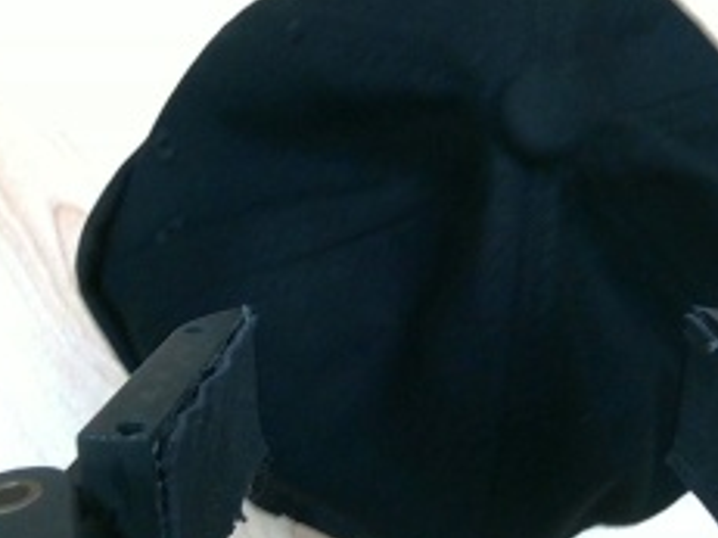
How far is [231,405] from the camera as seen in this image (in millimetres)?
88

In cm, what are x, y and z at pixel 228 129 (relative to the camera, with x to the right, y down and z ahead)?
(-3.0, -3.3, 16.3)

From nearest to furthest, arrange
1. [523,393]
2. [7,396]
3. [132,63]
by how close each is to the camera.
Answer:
[523,393] < [7,396] < [132,63]

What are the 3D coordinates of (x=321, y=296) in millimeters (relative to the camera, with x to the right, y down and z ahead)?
(-8, 6, 143)

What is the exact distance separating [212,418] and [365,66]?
8.7 centimetres

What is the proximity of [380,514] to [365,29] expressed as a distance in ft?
0.336

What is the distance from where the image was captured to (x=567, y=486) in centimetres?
13.3

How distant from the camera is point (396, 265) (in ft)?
0.461

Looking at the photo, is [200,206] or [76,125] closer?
[200,206]

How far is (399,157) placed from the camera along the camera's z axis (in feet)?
0.471

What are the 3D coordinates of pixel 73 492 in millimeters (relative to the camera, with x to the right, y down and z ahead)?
(-27, 22, 66)

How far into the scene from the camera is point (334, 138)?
14.9 cm

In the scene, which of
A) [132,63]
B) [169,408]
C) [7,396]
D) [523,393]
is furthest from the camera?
[132,63]

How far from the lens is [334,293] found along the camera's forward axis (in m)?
0.143

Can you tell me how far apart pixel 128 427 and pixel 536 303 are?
81 mm

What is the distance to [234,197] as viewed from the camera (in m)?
0.161

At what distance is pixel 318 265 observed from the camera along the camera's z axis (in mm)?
146

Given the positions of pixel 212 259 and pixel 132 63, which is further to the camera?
pixel 132 63

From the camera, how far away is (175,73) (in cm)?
23.8

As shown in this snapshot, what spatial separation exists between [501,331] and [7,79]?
0.643 ft

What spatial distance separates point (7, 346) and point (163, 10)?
0.123 m

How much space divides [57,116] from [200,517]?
7.65 inches
